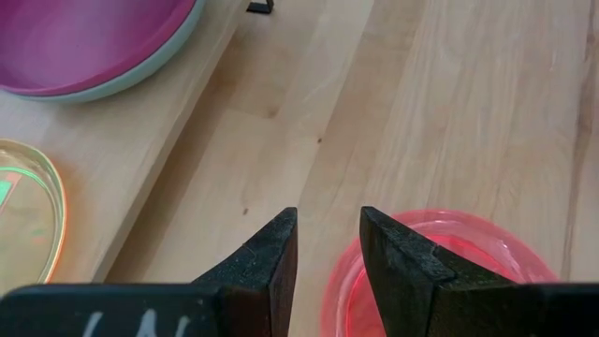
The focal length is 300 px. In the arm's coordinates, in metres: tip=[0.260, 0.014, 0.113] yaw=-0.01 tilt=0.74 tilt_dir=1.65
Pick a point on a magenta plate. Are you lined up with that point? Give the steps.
Magenta plate: at (76, 37)
Going straight down, the gripper lands at: (329, 260)
Gap right in the picture ≈ -0.198 m
Gap up in the picture ≈ 0.167 m
Picture right, in the arm's axes = (cos(yaw), sin(yaw)) = (cos(-0.01), sin(-0.01)) = (1.000, -0.010)
Picture up, in the arm's axes = (-sin(yaw), cos(yaw)) = (0.010, 1.000)
Move = gap right × picture right + gap up × picture up = -0.198 × (1.000, -0.010) + 0.167 × (0.010, 1.000) = (-0.196, 0.169) m
Target = tip + move = (0.260, 0.014) + (-0.196, 0.169) = (0.064, 0.183) m
Distance to move = √((-0.196)² + 0.169²) = 0.259 m
Lined up (within 0.02 m)? 0.259 ≥ 0.02, so no
